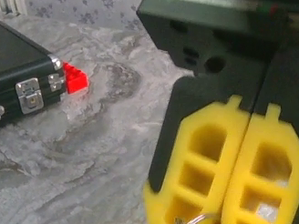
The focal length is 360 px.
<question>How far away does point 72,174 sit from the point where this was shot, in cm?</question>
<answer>37.6cm</answer>
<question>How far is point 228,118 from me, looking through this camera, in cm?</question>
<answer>10.3cm</answer>
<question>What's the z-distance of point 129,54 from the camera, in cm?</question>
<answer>61.0cm</answer>
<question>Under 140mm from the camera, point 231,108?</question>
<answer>yes</answer>
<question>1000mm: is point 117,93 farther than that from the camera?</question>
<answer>no</answer>
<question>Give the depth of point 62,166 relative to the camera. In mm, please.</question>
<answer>386mm</answer>
